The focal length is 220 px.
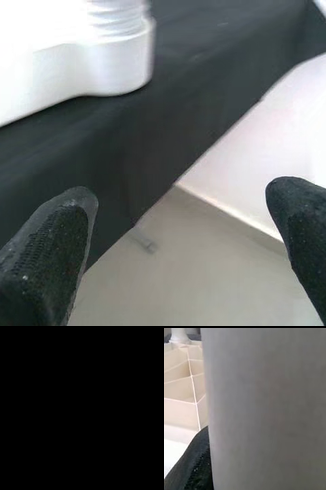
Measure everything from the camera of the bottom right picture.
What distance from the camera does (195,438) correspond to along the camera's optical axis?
2.97 inches

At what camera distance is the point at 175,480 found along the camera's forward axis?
6.2 cm

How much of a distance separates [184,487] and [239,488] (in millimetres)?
14

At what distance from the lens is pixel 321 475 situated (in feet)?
0.173

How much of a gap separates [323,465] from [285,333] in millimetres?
31

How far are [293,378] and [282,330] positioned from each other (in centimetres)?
1.1

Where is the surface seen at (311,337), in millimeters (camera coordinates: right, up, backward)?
(14, 15, -45)

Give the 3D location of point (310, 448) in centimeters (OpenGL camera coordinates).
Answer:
(1.5, -0.9, -5.2)

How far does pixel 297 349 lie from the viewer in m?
0.046

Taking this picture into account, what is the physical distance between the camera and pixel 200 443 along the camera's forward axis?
0.234 feet

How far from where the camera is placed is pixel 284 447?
5.2 cm

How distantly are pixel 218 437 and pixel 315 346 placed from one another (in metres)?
0.030

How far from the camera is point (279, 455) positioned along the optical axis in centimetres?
5.2

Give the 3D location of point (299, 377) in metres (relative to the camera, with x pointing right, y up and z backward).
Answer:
(0.012, 0.007, -0.048)

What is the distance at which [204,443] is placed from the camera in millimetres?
71

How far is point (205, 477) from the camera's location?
0.061 metres
